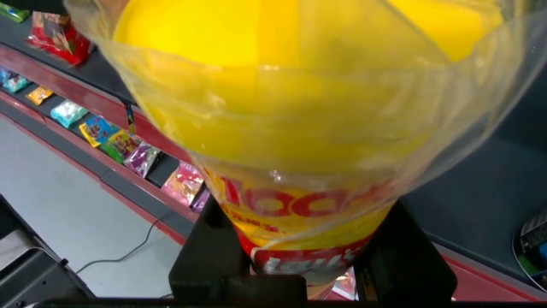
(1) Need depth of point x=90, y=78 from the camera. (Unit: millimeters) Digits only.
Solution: 442
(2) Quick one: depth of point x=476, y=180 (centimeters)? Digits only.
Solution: 26.2
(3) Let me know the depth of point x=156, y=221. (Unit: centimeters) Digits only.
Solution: 119.1
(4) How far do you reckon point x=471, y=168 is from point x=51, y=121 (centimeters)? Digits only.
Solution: 123.6
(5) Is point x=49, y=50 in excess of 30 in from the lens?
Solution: No
